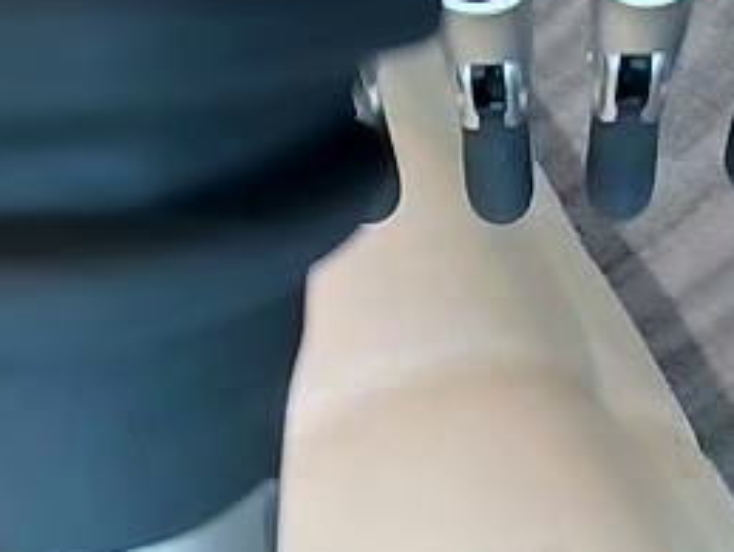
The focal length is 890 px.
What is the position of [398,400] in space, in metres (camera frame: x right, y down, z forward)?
(0.014, 0.057, 0.406)

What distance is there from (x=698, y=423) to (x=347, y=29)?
0.710 meters

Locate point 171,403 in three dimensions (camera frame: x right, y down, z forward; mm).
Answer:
(-13, 9, 61)

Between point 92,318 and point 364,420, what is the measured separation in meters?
0.351

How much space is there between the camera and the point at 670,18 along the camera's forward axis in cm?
13.9

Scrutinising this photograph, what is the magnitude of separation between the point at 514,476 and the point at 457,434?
0.032 m

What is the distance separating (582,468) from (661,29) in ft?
0.974

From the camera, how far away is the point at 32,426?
0.200ft

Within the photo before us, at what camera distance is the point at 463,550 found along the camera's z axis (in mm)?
356

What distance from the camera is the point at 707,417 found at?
0.698m

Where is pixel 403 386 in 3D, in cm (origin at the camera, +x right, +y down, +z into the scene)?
(1.7, 5.1, 41.1)

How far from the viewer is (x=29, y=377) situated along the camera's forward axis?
0.059 meters

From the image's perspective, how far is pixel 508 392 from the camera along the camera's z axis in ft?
1.379

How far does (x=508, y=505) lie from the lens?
1.218ft

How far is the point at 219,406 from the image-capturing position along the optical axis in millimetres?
65

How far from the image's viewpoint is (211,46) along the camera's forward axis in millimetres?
53

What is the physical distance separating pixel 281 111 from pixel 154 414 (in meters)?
0.022
